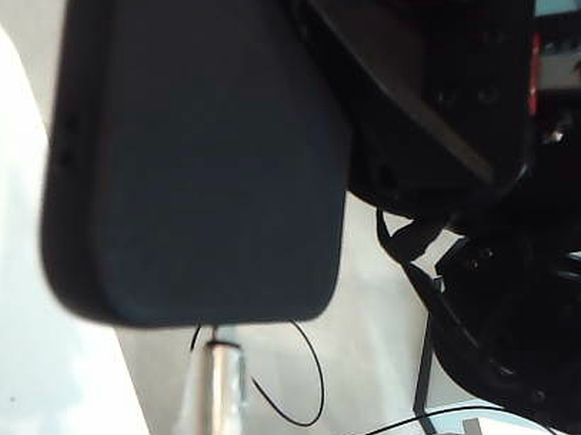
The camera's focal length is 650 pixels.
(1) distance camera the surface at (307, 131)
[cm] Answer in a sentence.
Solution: Seen from the camera, the surface at (307, 131) lies at a depth of 13.4 centimeters.
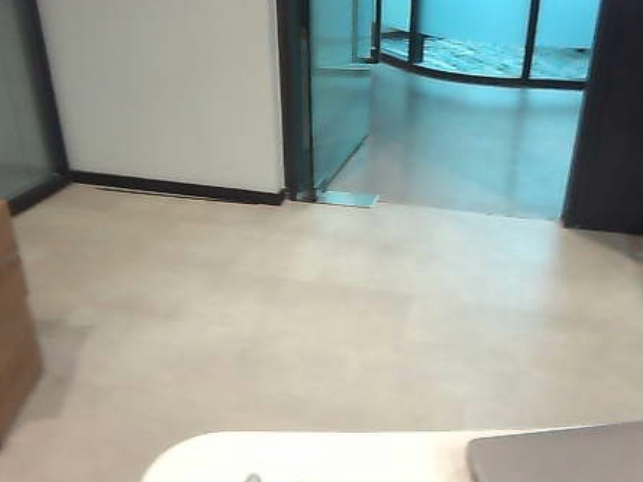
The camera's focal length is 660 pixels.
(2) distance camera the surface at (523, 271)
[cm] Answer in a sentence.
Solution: Seen from the camera, the surface at (523, 271) lies at a depth of 206.2 centimeters.
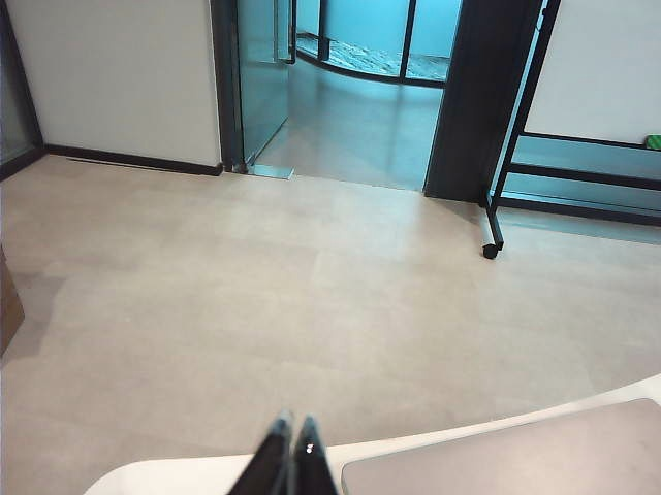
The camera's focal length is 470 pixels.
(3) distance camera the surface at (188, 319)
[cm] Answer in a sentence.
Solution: Seen from the camera, the surface at (188, 319) lies at a depth of 150.7 centimeters.
